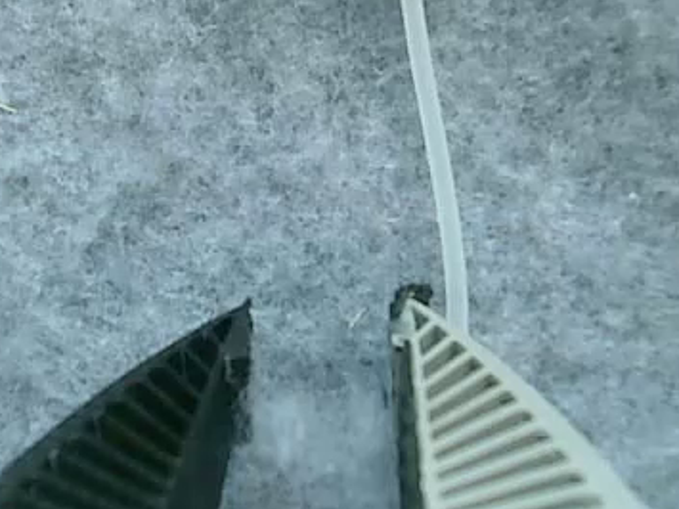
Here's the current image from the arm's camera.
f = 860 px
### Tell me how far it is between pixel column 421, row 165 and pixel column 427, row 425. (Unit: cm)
4.3 centimetres

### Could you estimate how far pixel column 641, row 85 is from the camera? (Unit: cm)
12.9 centimetres

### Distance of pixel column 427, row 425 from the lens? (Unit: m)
0.104 metres

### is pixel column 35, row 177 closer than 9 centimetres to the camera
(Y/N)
N

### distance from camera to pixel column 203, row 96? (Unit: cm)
13.2 centimetres

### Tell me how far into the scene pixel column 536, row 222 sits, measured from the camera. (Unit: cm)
13.0 centimetres

